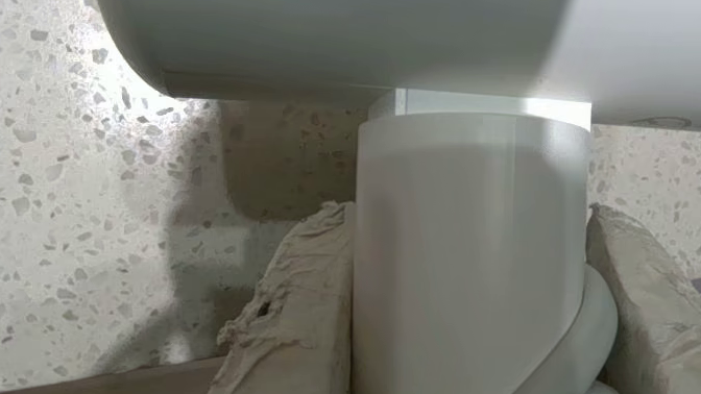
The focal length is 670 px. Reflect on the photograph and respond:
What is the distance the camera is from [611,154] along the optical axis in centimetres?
24.4

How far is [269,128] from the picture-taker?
0.229 meters

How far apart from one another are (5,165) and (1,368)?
0.066 meters

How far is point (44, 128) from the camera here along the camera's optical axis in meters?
0.220

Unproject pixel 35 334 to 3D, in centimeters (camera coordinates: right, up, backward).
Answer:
(-10.3, -4.6, -22.7)

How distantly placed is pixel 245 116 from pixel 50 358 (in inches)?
4.07

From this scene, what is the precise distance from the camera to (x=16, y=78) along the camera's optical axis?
21.6 cm

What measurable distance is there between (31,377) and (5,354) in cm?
1.1

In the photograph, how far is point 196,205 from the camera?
23.1 centimetres

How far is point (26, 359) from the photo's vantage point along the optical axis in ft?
0.746

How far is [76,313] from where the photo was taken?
9.05 inches

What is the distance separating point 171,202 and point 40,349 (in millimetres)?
65

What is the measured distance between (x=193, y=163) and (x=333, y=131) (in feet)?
0.154

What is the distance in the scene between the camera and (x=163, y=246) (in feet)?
0.760

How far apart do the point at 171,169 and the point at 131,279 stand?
0.040 metres

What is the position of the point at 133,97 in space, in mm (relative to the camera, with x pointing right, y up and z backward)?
(-68, 31, -224)

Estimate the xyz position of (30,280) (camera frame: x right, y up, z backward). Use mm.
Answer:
(-103, -28, -226)

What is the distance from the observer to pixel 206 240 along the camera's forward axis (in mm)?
233
